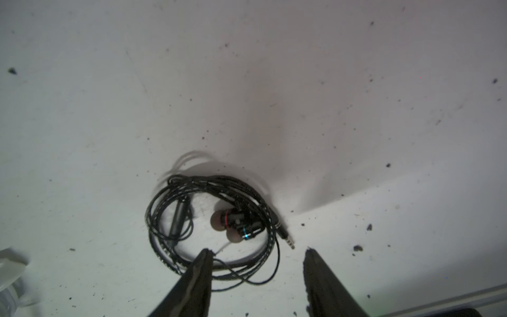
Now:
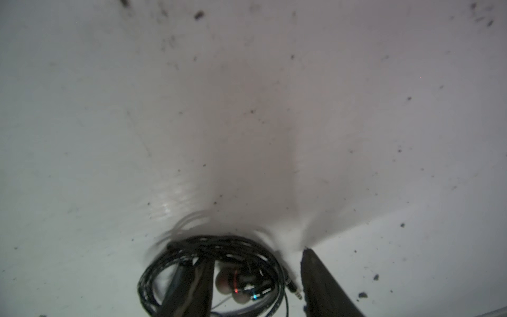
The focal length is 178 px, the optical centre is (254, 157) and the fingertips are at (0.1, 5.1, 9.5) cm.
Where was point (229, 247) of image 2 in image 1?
[222, 185]
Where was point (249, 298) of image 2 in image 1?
[242, 237]
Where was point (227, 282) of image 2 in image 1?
[219, 219]
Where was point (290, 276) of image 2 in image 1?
[280, 222]
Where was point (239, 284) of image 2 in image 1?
[230, 219]
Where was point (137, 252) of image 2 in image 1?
[143, 191]
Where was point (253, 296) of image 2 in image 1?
[244, 235]
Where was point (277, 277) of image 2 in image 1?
[267, 220]
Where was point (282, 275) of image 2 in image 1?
[271, 219]
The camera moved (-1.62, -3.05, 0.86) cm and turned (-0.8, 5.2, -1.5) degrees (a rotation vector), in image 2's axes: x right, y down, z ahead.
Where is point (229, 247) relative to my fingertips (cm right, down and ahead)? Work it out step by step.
Match in image 1: (222, 185)
Lens distortion: small
Corrected for the turn = (222, 185) rotated by (0.8, -5.2, 1.5) degrees = (204, 182)
Disparity in y = 182 − 247 = -65 px
Pixels from centre = 182 − 157 = 25 px
Depth = (focal length × move down − pixels from centre × move ahead) / disparity = (178 × (-3.05) − 25 × 0.86) / (-65) = (-542.9 − 21.5) / (-65) = -564.4 / (-65) = 8.7 cm
Right of the camera ≈ -1.2 cm
Down from the camera ≈ 4.1 cm
Offset = (right, down, depth) − fingertips = (-1.2, 4.1, 8.7) − (0.1, 5.1, 9.5) = (-1.3, -1.0, -0.8) cm
Between the fingers? maybe
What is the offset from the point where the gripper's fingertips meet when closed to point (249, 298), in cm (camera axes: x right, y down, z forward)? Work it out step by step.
Match in image 1: (242, 237)
Lens distortion: small
Corrected for the turn = (242, 237) rotated by (0.8, -5.2, 1.5) degrees = (224, 234)
Disparity in y = 234 − 298 = -64 px
Pixels from centre = 234 − 157 = 77 px
Depth = (focal length × move down − pixels from centre × move ahead) / disparity = (178 × (-3.05) − 77 × 0.86) / (-64) = (-542.9 − 66.22) / (-64) = -609.12 / (-64) = 9.5 cm
Right of the camera ≈ -0.3 cm
Down from the camera ≈ 7.0 cm
Offset = (right, down, depth) − fingertips = (-0.3, 7.0, 9.5) − (0.1, 5.1, 9.5) = (-0.4, 1.9, 0.0) cm
Between the fingers? maybe
